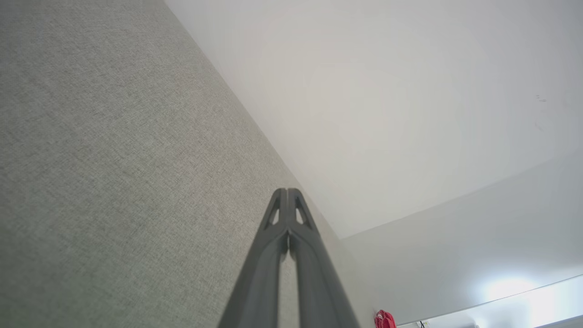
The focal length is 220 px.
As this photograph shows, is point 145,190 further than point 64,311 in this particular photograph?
Yes

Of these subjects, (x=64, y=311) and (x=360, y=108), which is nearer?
(x=64, y=311)

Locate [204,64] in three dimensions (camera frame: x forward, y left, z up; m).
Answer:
(0.389, 0.149, 0.163)

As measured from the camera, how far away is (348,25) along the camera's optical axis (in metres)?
0.51

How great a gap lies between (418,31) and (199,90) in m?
0.50

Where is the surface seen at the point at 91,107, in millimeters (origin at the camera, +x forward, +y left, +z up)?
(176, 161, 41)

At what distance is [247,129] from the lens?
40.4 cm

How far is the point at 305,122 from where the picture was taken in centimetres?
63.0

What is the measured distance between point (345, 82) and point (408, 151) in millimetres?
284

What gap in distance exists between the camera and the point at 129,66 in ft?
0.75

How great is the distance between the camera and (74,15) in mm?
200

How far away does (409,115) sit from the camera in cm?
60.6

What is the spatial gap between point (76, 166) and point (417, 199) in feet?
2.75

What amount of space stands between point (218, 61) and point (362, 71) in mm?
358

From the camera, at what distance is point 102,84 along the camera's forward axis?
19.3cm

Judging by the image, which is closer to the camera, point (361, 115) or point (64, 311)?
point (64, 311)

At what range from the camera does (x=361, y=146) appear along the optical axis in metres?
0.66

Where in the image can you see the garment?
(384, 319)
